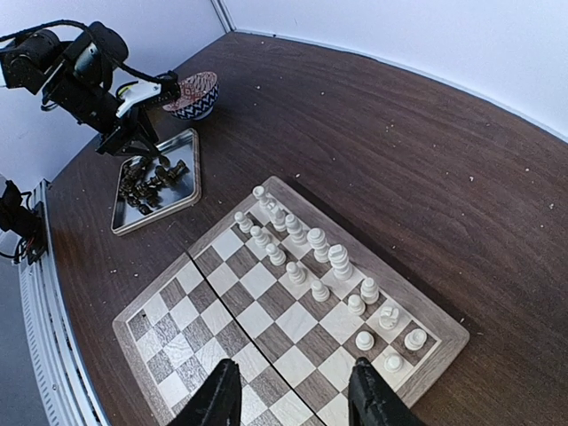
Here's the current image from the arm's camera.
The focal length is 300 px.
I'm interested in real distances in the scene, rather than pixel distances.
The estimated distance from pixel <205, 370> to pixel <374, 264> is twenty centimetres.
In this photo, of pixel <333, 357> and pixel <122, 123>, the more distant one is pixel <122, 123>.
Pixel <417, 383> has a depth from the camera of twenty-one centimetres.
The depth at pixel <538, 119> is thirty-four centimetres.
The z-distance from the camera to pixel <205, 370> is twenty-six centimetres.
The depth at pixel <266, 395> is twenty-four centimetres.
